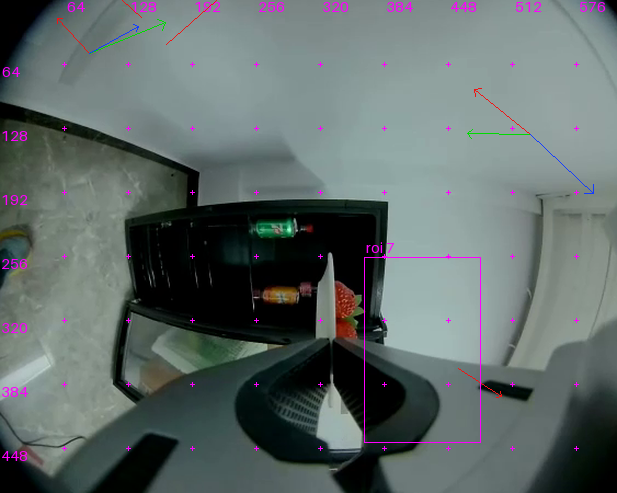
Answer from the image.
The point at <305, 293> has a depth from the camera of 54.9 centimeters.
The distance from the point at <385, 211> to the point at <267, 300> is 44.3 centimeters.
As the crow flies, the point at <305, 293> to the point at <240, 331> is 23.7 centimeters.
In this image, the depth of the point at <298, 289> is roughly 55.5 centimeters.
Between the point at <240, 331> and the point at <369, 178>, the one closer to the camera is the point at <240, 331>.
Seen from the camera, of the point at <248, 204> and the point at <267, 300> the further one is the point at <267, 300>.
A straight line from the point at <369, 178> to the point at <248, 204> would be 58.4 centimeters long.
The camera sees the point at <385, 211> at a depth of 38.9 centimeters.
